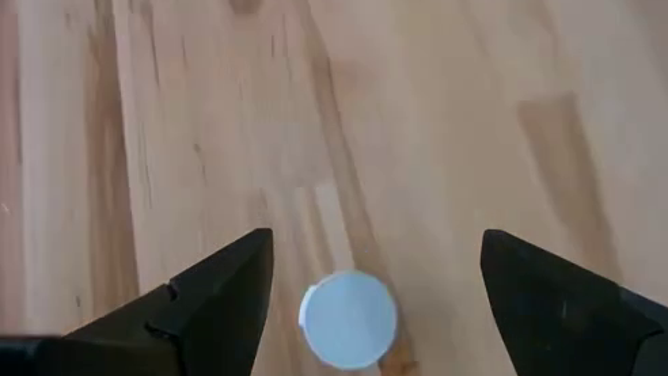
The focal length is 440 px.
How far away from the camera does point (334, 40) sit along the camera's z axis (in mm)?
223

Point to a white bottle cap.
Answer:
[349,321]

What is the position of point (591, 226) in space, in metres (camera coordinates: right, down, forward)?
(0.119, 0.018, 0.199)

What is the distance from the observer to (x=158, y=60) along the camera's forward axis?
0.709 feet

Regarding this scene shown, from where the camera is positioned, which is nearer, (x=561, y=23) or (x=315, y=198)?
(x=315, y=198)

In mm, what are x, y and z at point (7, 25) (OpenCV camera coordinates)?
(-163, -81, 219)

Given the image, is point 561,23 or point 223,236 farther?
point 561,23

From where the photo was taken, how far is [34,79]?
0.211 metres

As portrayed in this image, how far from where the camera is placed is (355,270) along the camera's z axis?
190 mm

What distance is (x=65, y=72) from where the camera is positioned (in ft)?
0.698

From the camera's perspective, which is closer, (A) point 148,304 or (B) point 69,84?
(A) point 148,304

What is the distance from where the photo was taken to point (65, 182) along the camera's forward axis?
196 mm

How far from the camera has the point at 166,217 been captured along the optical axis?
193 millimetres

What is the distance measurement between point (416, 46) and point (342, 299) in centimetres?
14.9

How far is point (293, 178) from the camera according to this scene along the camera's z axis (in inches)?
7.91

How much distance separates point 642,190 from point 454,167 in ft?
0.302

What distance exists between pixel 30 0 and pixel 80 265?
14.2 cm

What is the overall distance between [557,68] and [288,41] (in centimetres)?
14.0
